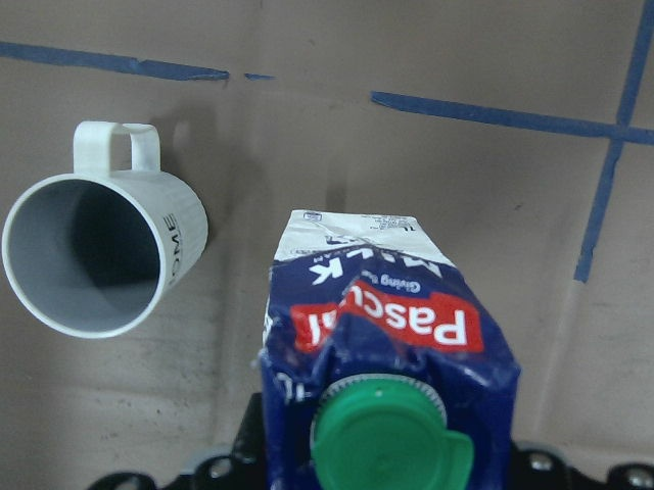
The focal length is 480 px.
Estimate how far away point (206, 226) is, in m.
0.316
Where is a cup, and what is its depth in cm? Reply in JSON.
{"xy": [100, 239], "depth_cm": 31.0}
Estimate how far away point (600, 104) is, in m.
0.308
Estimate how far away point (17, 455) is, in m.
0.368
